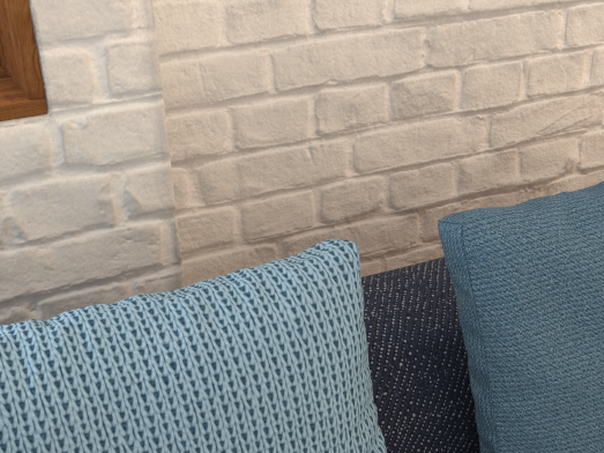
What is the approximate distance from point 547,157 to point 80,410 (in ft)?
3.66

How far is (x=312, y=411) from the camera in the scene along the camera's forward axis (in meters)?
0.99

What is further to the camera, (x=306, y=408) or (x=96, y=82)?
(x=96, y=82)

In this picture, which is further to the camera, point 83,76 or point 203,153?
point 203,153

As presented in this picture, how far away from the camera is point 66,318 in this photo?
0.98 m

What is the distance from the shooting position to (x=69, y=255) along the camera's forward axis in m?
1.28

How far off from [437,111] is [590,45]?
30cm

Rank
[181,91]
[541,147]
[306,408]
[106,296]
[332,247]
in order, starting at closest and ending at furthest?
[306,408] < [332,247] < [106,296] < [181,91] < [541,147]

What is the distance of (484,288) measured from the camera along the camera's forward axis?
3.67 feet

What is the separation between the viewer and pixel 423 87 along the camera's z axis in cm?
163

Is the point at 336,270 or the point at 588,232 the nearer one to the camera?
the point at 336,270

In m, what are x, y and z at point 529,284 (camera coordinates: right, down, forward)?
(0.25, 0.06, 1.12)

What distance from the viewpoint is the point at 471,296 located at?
1127 mm

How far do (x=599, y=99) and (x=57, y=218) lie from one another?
100 cm

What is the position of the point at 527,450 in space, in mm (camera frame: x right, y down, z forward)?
(266, 260, 1153)

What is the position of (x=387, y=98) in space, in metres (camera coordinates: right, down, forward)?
(0.13, -0.19, 1.61)

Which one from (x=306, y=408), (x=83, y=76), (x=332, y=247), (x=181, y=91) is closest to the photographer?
(x=306, y=408)

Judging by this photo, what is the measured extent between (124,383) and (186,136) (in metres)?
0.61

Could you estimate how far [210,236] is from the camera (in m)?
1.56

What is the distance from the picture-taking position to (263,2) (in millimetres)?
1469

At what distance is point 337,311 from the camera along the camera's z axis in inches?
40.6

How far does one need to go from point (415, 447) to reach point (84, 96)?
1.88 feet

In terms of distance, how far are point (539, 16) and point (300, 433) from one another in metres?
0.95
